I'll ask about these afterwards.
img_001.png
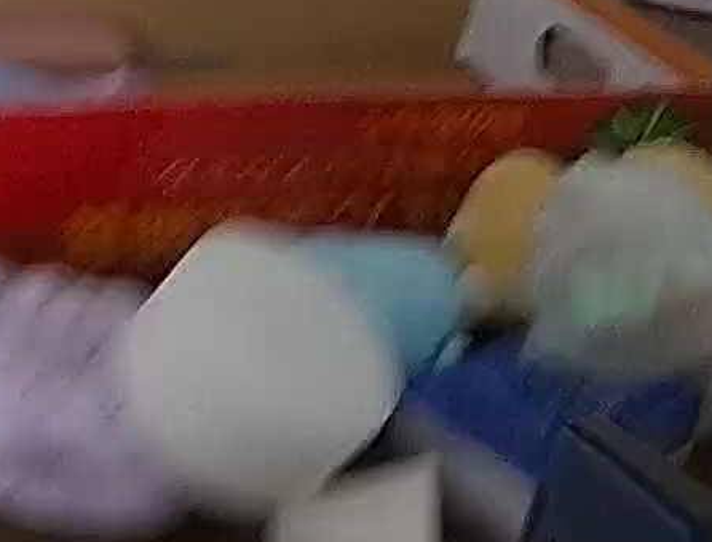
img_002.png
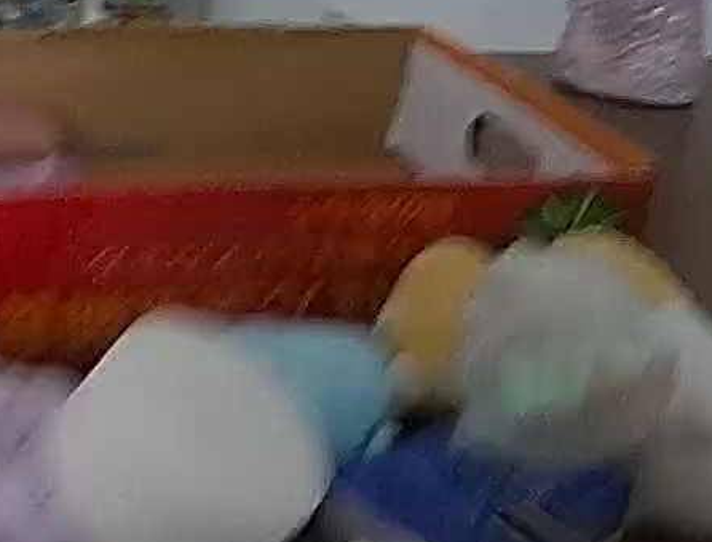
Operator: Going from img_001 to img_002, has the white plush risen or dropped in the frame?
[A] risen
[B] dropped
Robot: B
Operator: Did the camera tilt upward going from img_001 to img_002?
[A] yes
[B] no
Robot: A
